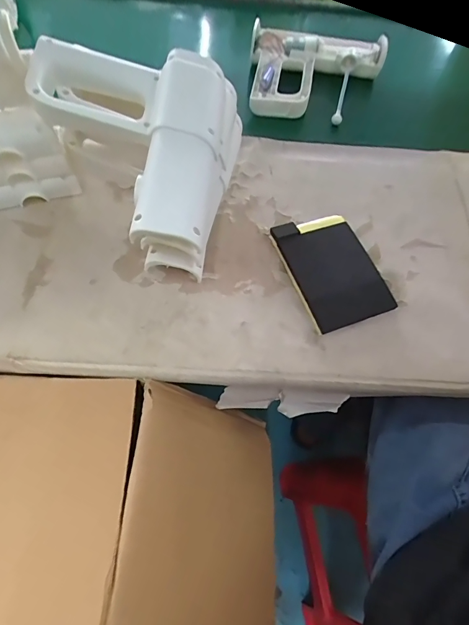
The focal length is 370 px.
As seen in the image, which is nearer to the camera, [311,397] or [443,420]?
[311,397]

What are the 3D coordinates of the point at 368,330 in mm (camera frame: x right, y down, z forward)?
(143, 19, 397)

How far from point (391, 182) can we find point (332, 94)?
0.210 m

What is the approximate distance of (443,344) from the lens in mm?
396

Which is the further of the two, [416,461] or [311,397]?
[416,461]

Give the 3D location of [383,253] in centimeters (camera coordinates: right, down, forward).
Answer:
(17.8, -7.0, 44.2)

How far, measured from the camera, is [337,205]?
1.514 feet

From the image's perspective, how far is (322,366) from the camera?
0.375 m

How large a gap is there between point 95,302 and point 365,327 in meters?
0.285

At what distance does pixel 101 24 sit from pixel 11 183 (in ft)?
1.778

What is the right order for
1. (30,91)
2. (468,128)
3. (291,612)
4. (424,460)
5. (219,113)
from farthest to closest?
1. (291,612)
2. (468,128)
3. (424,460)
4. (219,113)
5. (30,91)

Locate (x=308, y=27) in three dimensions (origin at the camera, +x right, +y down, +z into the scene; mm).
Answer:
(152, -589, 767)

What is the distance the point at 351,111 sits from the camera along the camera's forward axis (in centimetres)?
52.1

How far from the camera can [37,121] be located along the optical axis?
0.364m

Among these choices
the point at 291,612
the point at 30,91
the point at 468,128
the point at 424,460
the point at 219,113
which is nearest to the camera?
the point at 30,91

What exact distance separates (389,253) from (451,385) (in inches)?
6.45

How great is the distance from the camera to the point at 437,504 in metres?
0.406

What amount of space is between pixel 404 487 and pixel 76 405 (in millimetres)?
379

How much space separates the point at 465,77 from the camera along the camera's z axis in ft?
1.761

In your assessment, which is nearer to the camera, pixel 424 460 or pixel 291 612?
pixel 424 460

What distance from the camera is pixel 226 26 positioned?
28.76 inches

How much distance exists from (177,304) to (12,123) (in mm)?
236

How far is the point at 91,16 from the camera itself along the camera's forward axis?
0.729 metres
